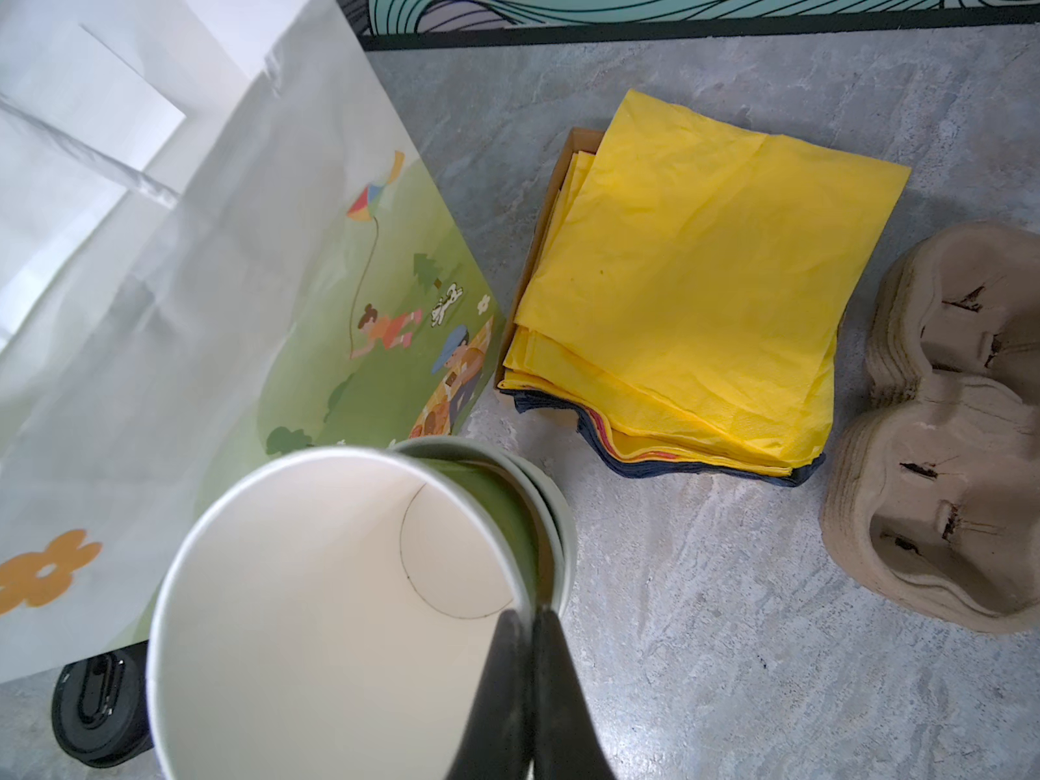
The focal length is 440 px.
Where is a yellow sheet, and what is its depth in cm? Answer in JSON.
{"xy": [719, 229], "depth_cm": 31.8}
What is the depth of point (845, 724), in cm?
29.1
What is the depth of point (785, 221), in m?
0.307
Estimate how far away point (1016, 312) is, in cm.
28.3
